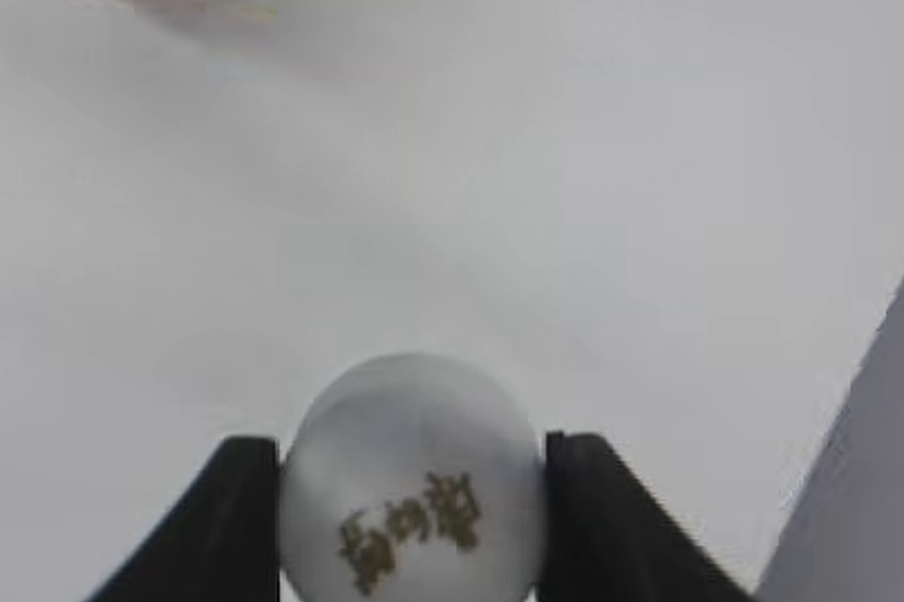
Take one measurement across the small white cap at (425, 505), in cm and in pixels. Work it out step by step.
True span ≈ 2.5 cm
Edges: (280, 505), (544, 505)
Span in pixels = 544 - 280 = 264 px
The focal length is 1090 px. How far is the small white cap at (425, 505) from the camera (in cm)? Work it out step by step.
Depth = focal length * true span / span in pixels = 1090 * 2.5 / 264 = 10.3 cm
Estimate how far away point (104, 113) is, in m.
0.315
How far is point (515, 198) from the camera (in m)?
0.378
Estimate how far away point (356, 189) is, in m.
0.351
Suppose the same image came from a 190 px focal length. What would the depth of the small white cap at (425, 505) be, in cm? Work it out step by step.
Depth = focal length * true span / span in pixels = 190 * 2.5 / 264 = 1.8 cm
